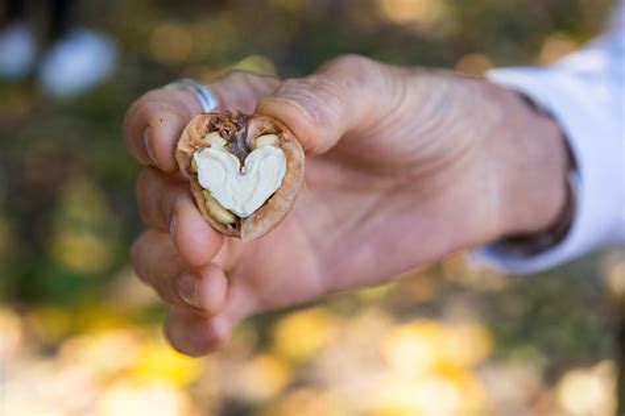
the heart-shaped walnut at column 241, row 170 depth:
352 millimeters
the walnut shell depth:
354 millimeters
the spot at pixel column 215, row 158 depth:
351 millimeters
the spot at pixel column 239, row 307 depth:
417 millimeters
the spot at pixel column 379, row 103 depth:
387 millimeters
